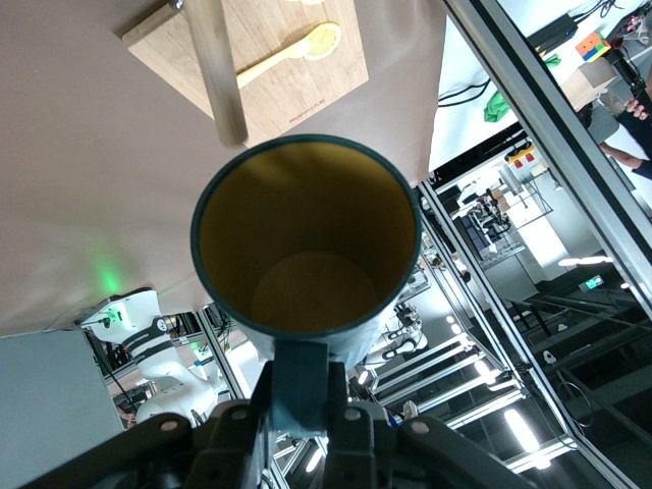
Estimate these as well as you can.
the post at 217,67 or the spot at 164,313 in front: The post at 217,67
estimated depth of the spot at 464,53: 80 centimeters
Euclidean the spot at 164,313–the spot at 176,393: 56 centimeters
